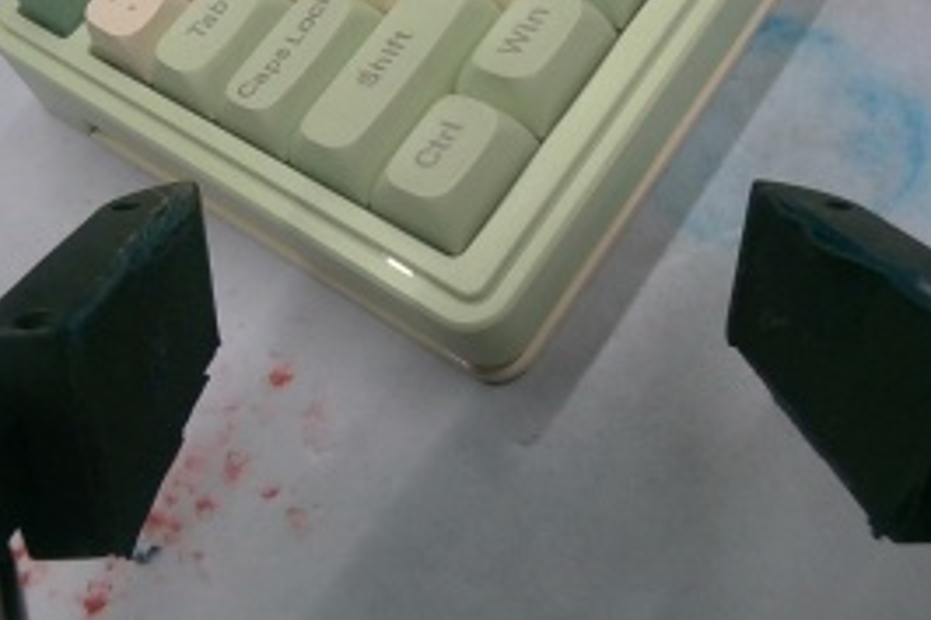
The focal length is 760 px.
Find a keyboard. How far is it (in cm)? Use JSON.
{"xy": [463, 295], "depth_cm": 11.2}
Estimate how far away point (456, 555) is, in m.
0.118
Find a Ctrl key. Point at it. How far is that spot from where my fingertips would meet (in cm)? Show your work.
Where the fingertips would meet: at (468, 248), depth ~ 10.8 cm
Ctrl key: at (446, 162), depth ~ 11.3 cm
Ahead = object depth - fingertip depth = 11.3 - 10.8 = 0.5 cm
Right of the fingertips ~ -0.3 cm
Down from the fingertips ~ -1.3 cm
Distance = sqrt(ahead**2 + right**2 + down**2) = sqrt(0.5**2 + (-0.3)**2 + (-1.3)**2) = 1.4 cm
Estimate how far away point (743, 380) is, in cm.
11.5
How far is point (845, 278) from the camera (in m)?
0.083
